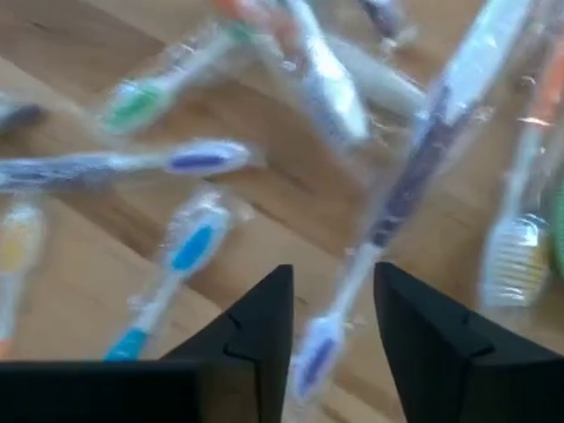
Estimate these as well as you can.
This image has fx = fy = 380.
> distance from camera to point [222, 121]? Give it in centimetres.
15.9
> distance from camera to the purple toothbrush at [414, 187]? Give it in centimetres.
13.5
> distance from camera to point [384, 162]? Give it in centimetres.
14.4
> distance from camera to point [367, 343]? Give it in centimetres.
14.3
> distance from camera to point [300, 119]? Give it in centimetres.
15.2
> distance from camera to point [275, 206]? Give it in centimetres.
15.4
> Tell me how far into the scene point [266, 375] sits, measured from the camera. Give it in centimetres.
6.6
